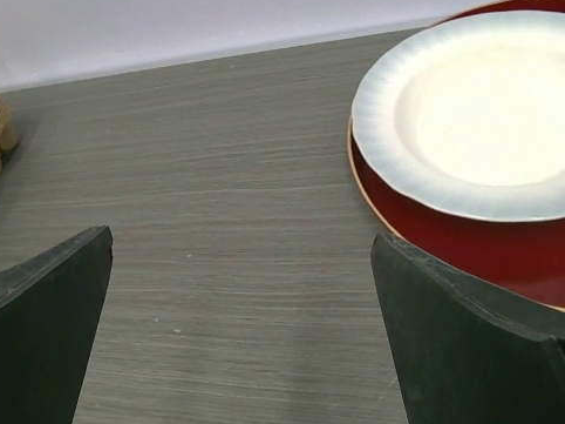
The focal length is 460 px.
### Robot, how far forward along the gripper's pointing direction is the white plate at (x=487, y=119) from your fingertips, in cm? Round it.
~18 centimetres

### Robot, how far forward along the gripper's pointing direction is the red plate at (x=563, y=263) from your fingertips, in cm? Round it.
~6 centimetres

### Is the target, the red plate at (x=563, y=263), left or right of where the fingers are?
Right

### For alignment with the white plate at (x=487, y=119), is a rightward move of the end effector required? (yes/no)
Yes

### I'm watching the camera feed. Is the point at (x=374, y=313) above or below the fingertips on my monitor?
Below

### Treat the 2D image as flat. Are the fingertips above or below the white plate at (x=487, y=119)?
Below

